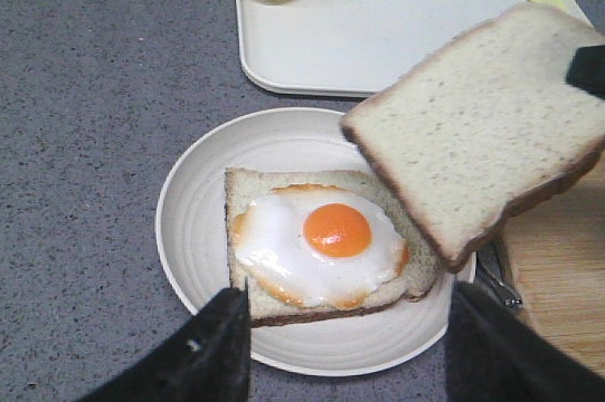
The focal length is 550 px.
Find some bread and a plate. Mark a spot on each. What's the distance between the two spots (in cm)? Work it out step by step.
Bread: pixel (481, 133), depth ≈ 27.4 cm
Plate: pixel (371, 15), depth ≈ 53.8 cm
Offset in the image plane ≈ 15.0 cm
Depth offset = 53.8 - 27.4 = 26.4 cm
Straight-line distance = √(offset in the image plane² + depth offset²) = √(15.0² + 26.4²) = 30.4 cm
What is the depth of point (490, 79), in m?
0.287
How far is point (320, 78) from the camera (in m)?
0.463
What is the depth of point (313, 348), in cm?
31.0
